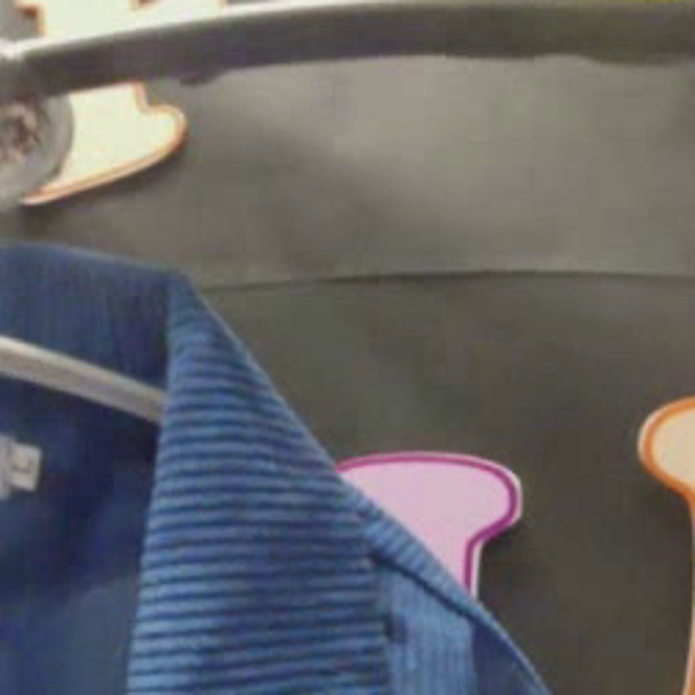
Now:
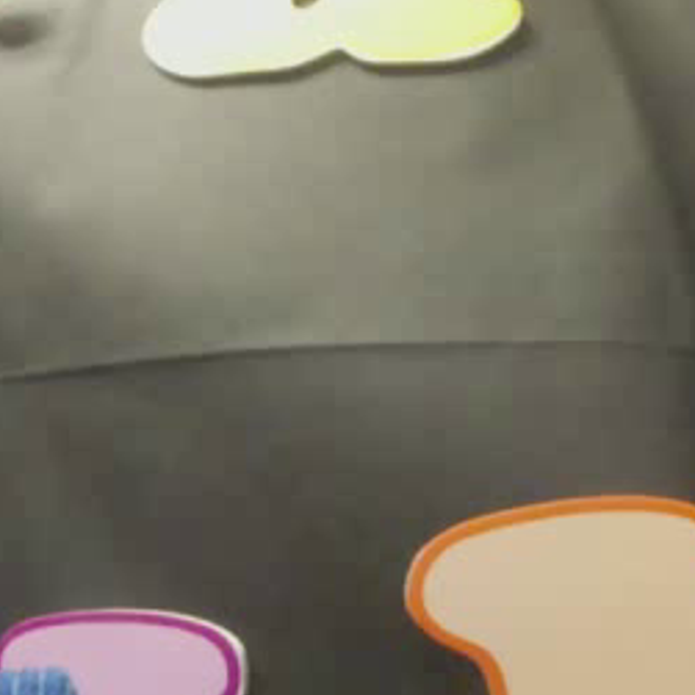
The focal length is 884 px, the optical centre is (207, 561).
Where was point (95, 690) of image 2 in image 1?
[411, 511]
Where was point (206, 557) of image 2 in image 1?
[487, 420]
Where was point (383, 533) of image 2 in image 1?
[616, 409]
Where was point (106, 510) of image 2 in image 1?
[411, 385]
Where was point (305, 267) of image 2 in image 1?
[552, 211]
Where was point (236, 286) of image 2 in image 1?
[501, 222]
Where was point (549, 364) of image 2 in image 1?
out of view
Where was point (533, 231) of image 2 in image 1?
out of view
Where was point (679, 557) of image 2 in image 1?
out of view
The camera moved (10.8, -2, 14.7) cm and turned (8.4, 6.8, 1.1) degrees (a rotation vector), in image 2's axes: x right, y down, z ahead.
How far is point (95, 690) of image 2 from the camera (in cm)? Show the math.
Match in image 1: (411, 511)
Lens distortion: too large to triangulate
Depth by eye: about 38.8 cm
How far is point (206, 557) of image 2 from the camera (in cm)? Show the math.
Match in image 1: (487, 420)
Lens distortion: too large to triangulate
Depth by eye: about 39.0 cm
